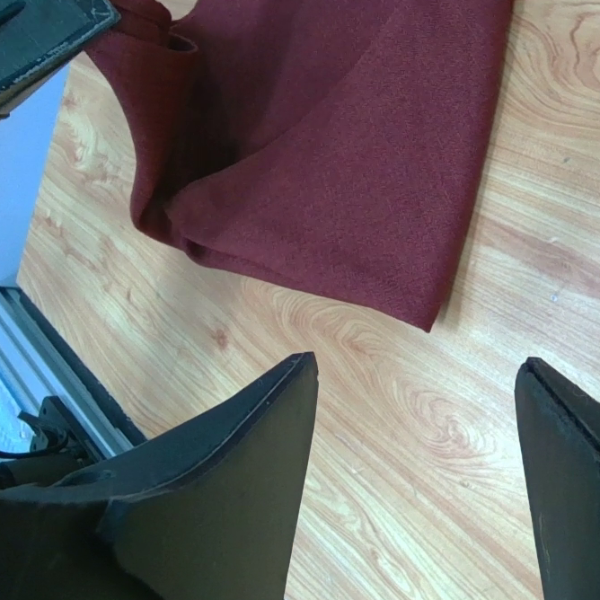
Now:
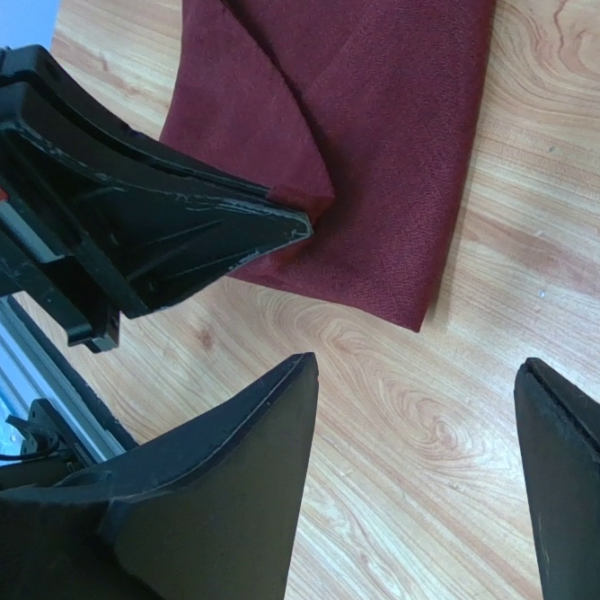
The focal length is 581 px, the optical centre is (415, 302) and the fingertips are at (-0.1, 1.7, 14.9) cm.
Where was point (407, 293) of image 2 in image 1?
[417, 292]
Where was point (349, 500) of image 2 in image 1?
[361, 498]
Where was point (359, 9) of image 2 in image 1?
[378, 23]
